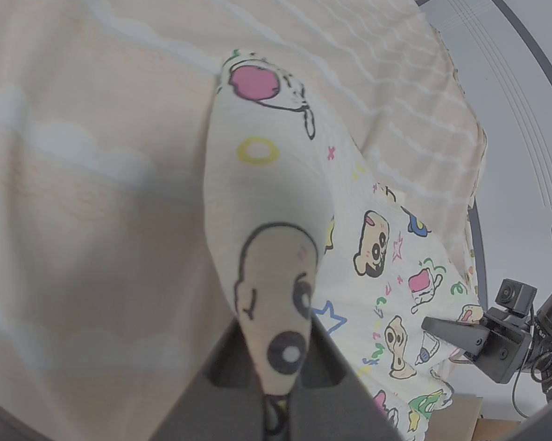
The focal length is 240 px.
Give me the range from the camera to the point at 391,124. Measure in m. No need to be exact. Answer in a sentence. The z-distance from the camera to the point at 391,124 is 0.29 m.
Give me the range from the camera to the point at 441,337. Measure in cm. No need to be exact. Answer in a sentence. In this image, the depth of the point at 441,337 is roughly 17 cm.
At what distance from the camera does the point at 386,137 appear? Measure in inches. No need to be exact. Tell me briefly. The point at 386,137 sits 11 in from the camera.
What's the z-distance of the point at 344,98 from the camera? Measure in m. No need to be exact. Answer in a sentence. The point at 344,98 appears at a camera distance of 0.22 m.
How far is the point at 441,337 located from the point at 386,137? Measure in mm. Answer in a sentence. The segment joining the point at 441,337 and the point at 386,137 has a length of 227 mm.
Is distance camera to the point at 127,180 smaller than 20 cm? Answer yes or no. Yes
